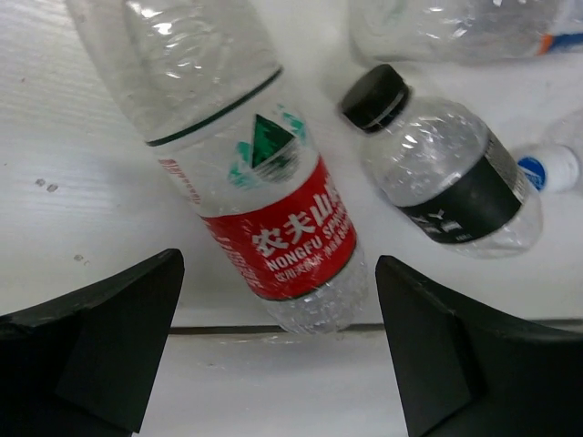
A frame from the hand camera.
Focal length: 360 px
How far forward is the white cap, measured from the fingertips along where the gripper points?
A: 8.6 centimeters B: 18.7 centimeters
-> A
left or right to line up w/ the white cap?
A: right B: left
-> A
